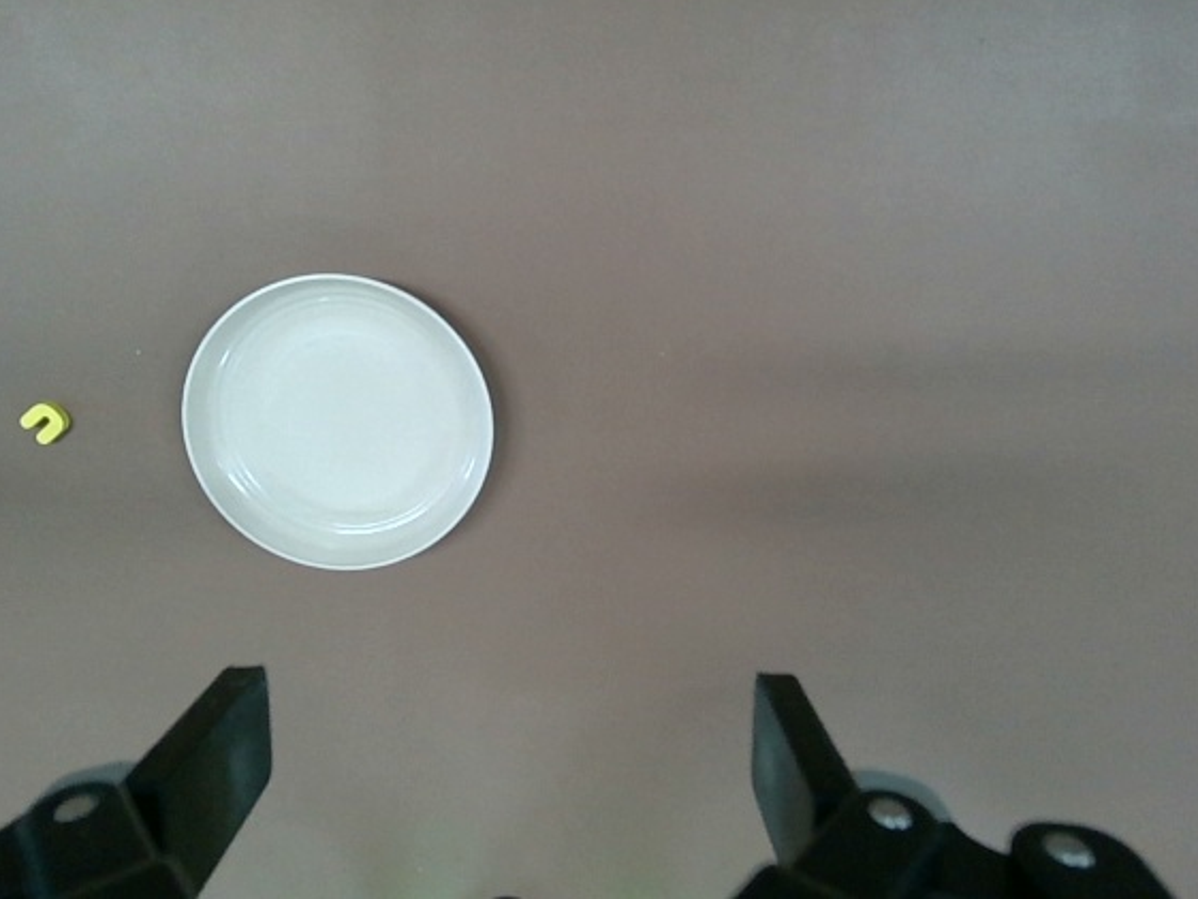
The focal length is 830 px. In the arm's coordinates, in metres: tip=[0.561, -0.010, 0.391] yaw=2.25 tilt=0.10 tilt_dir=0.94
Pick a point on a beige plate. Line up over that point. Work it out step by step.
Beige plate: at (338, 421)
Going straight down, the gripper lands at: (535, 353)
Gap right in the image ≈ -0.133 m
Gap up in the image ≈ -0.043 m
Image right, in the arm's axes = (cos(yaw), sin(yaw)) = (cos(2.25), sin(2.25)) = (-0.628, 0.778)
Image up, in the arm's axes = (-sin(yaw), cos(yaw)) = (-0.778, -0.628)
Move = gap right × image right + gap up × image up = -0.133 × (-0.628, 0.778) + (-0.043) × (-0.778, -0.628) = (0.117, -0.076) m
Target = tip + move = (0.561, -0.010) + (0.117, -0.076) = (0.678, -0.086) m
Length of the move = √(0.117² + (-0.076)²) = 0.140 m
Lined up before moving (within 0.02 m)? 0.140 ≥ 0.02, so no
